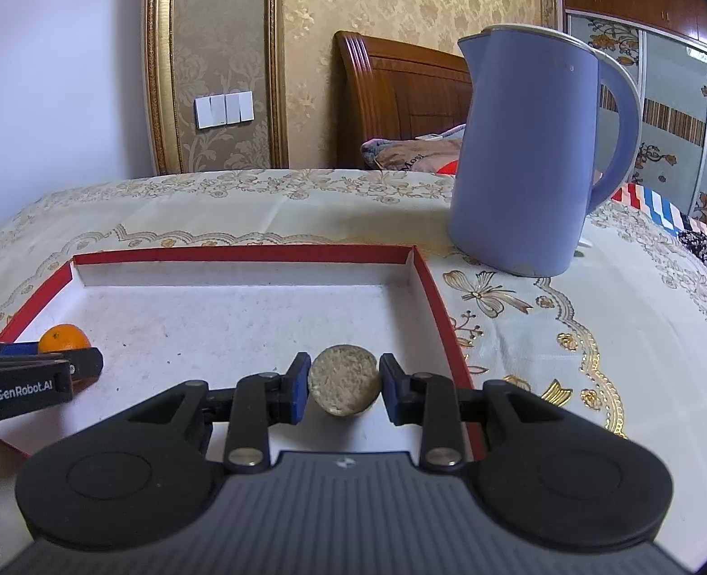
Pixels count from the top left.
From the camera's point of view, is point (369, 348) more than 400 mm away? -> no
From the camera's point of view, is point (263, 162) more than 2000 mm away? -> no
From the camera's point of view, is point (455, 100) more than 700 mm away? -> yes
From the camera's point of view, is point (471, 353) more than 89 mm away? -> yes
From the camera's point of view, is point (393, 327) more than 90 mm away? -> yes
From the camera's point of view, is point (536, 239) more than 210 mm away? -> yes
